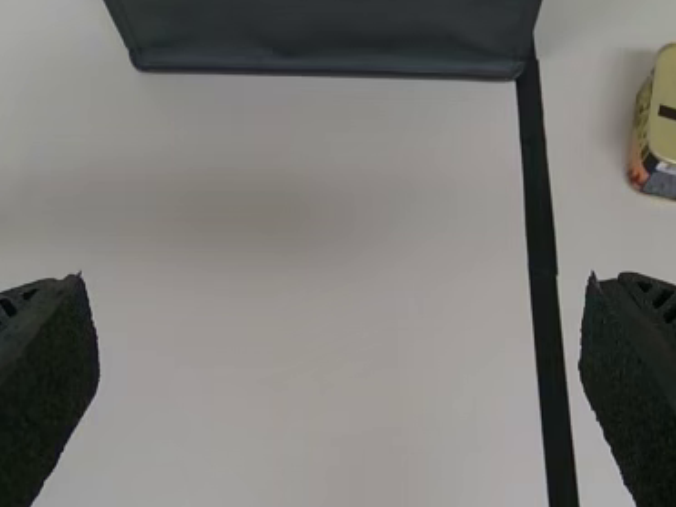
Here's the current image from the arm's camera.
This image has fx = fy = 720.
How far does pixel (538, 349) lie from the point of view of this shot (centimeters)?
44.4 centimetres.

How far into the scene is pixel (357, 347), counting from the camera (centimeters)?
45.1 centimetres.

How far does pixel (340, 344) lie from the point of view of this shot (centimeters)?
45.2 centimetres.

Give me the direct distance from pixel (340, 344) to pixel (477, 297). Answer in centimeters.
9.3 centimetres.

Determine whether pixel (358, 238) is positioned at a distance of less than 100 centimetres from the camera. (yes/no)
Yes.

